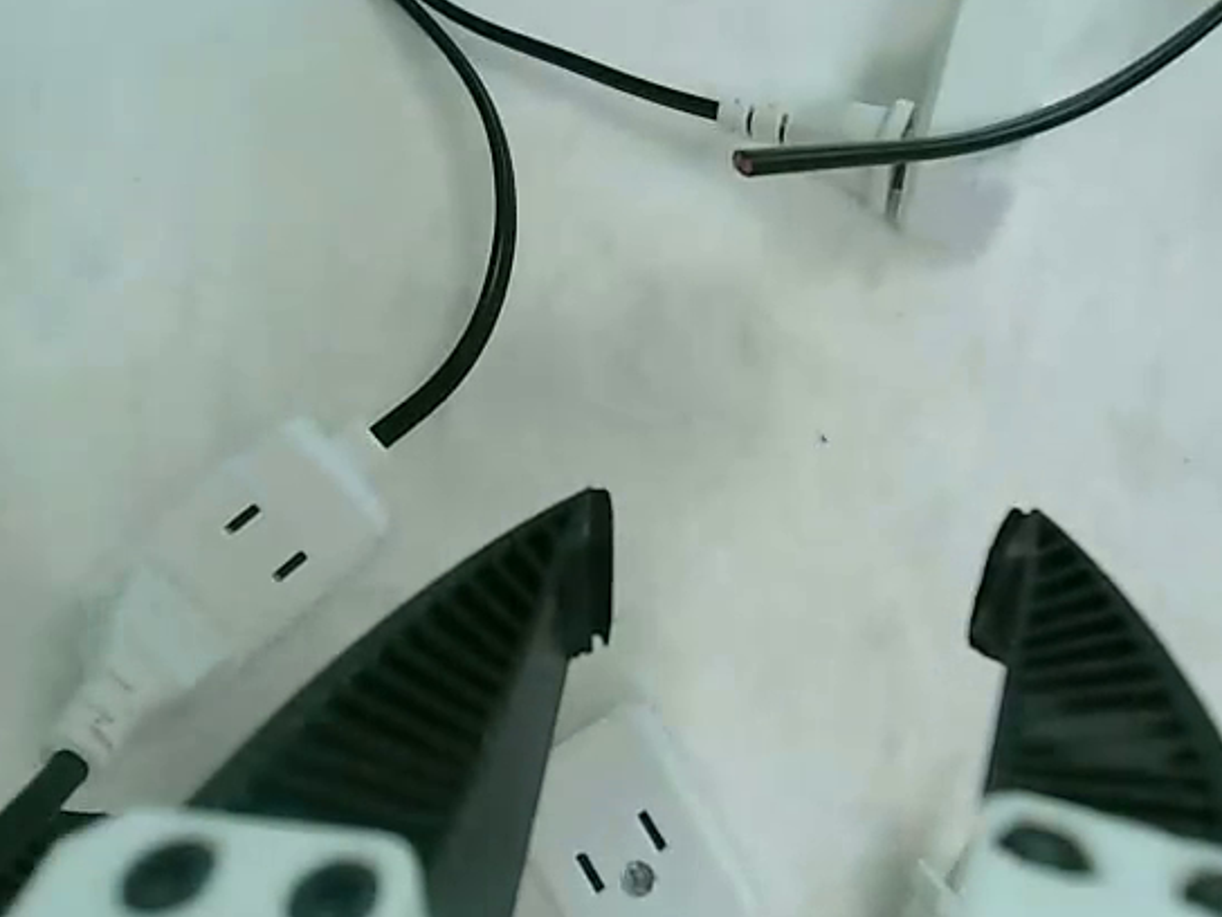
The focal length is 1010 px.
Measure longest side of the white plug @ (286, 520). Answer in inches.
About 2.6 in

